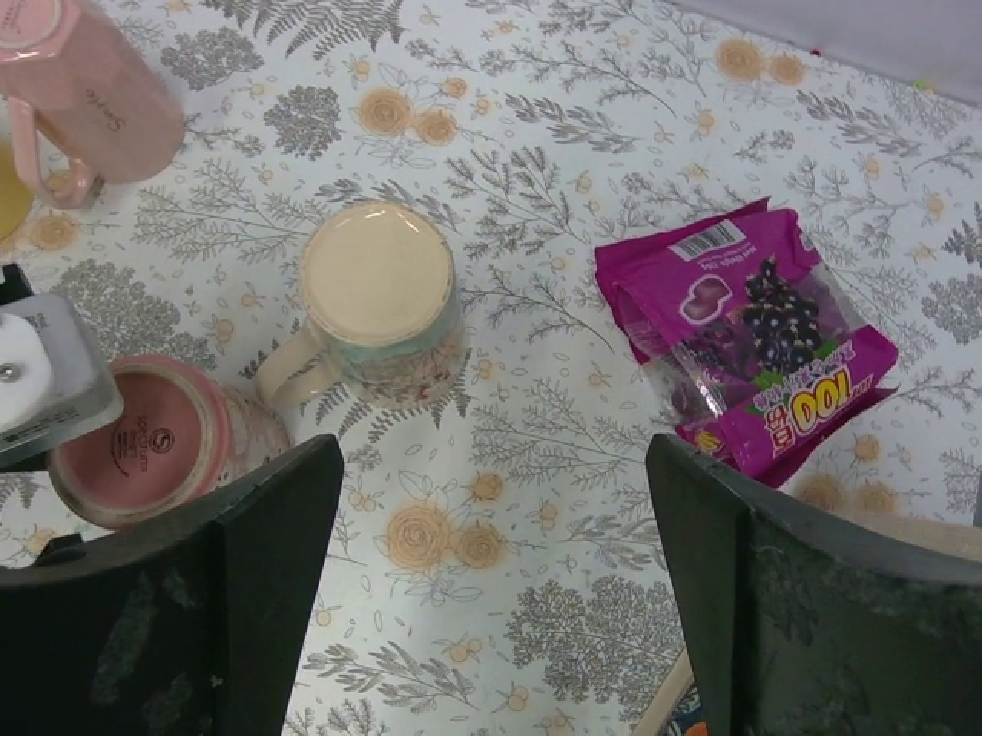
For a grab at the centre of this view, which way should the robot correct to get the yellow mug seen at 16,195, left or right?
left
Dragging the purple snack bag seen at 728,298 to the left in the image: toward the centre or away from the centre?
toward the centre
